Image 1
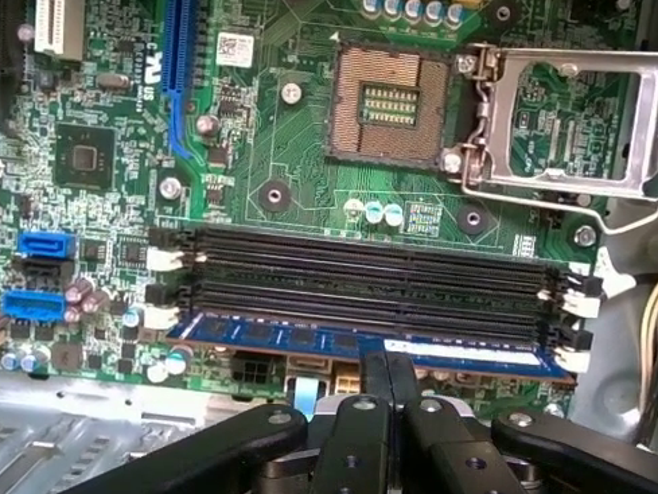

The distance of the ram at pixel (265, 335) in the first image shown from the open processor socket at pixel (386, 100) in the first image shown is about 9.5 centimetres.
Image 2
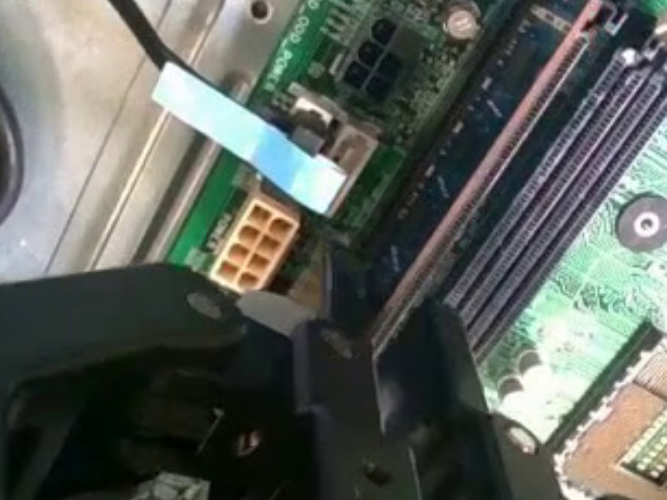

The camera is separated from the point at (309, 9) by 15.7 centimetres.
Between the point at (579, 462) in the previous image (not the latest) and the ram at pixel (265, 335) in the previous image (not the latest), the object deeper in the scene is the ram at pixel (265, 335) in the previous image (not the latest).
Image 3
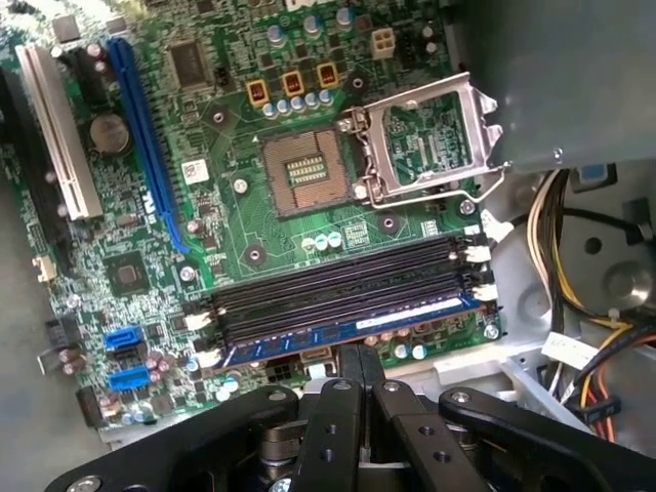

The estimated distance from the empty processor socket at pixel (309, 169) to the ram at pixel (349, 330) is 8.7 centimetres.
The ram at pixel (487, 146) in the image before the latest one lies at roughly 13.5 centimetres from the camera.
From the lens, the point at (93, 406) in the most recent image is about 23.2 centimetres away.
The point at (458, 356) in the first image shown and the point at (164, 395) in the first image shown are 12.5 centimetres apart.
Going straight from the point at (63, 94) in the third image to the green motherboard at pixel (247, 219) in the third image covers 11.3 centimetres.
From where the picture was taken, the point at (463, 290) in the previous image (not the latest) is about 17.2 centimetres away.
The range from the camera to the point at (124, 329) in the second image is 9.6 centimetres.
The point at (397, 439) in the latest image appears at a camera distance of 9.2 centimetres.
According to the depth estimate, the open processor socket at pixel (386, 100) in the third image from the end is 19.1 centimetres from the camera.
